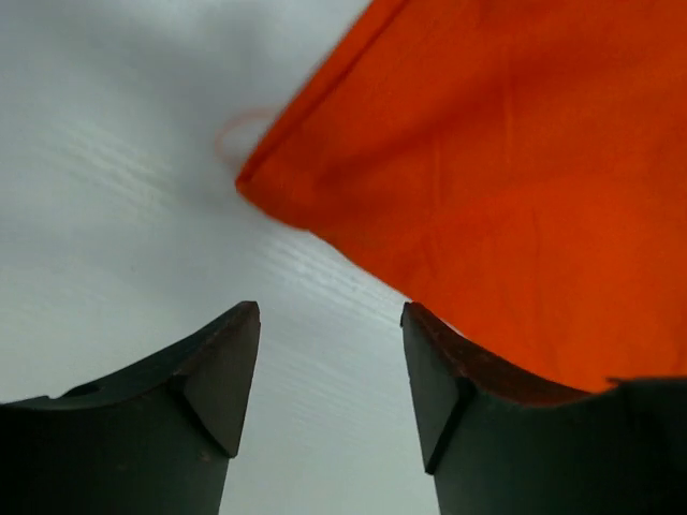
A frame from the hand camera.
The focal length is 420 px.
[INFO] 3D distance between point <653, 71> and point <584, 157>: 0.047 m
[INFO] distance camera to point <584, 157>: 0.210 m
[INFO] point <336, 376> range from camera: 0.240 m
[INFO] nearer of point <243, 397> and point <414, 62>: point <243, 397>
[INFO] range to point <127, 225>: 0.175 m
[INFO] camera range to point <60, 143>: 0.156 m
